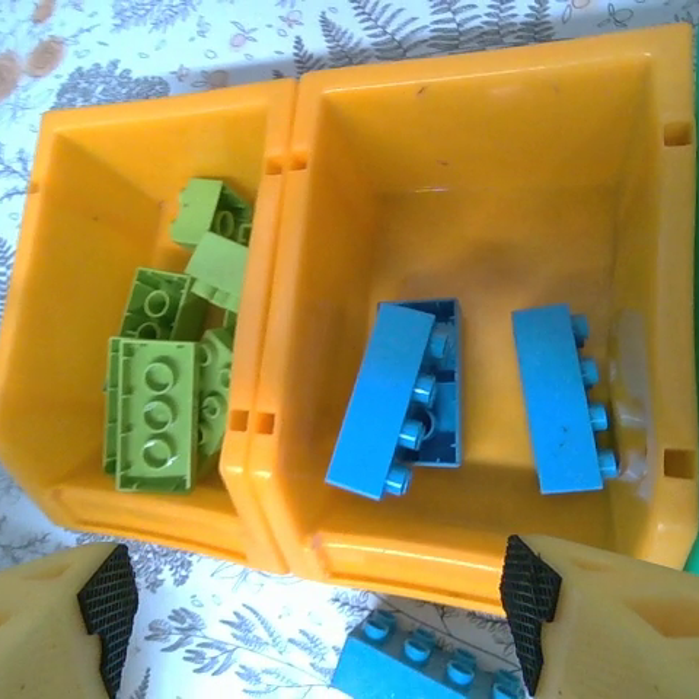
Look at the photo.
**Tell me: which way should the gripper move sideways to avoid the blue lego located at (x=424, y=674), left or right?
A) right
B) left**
B)

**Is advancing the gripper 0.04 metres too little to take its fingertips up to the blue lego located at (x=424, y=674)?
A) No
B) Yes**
B)

